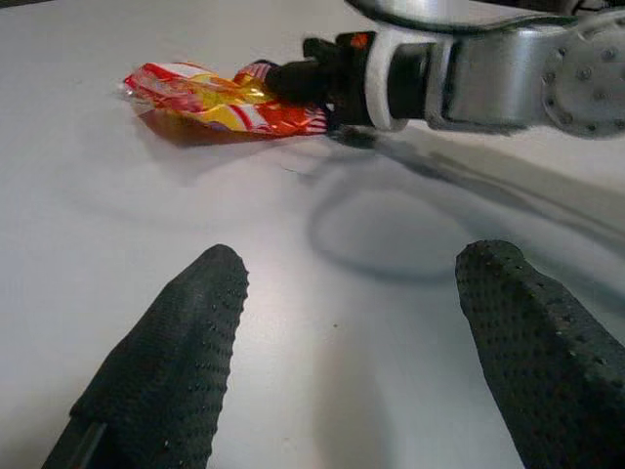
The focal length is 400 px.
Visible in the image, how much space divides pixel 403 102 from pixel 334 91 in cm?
5.1

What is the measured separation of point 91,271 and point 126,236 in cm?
2.4

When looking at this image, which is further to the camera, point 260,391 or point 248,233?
point 248,233

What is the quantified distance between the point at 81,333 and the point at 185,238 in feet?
0.196

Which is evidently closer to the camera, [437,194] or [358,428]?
[358,428]

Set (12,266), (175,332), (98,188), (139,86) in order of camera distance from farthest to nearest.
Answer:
(139,86), (98,188), (12,266), (175,332)

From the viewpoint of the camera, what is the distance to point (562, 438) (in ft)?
0.199

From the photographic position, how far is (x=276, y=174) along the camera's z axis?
9.14 inches

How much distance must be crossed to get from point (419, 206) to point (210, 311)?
16.9 centimetres

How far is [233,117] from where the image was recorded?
0.859ft

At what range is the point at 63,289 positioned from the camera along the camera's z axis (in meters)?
0.154

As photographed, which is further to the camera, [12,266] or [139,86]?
[139,86]

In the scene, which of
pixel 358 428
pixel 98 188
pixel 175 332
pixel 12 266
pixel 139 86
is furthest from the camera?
pixel 139 86

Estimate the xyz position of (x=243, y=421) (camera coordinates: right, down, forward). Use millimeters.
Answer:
(-22, 59, 123)

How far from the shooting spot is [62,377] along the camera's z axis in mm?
127

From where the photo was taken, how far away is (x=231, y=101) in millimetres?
264

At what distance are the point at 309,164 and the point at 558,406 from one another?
0.650 feet

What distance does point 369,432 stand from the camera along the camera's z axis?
125 mm

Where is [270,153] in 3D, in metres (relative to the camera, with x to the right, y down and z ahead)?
(-0.028, -0.049, 0.247)

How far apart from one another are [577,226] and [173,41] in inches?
15.31

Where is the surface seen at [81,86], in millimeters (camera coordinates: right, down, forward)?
(-174, -109, 291)

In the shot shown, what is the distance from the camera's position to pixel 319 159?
24.7 cm

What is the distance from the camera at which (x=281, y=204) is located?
212 mm
